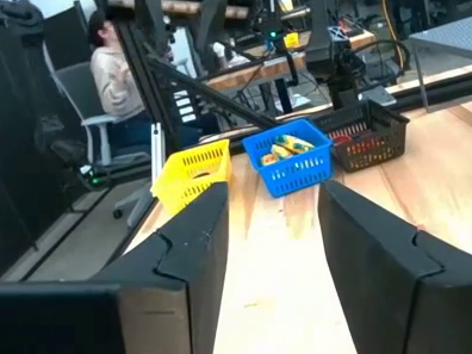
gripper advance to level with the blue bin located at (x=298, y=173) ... 40 cm
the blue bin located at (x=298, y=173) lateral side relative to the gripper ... Right
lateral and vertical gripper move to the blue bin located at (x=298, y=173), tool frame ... 6 cm right, 18 cm down
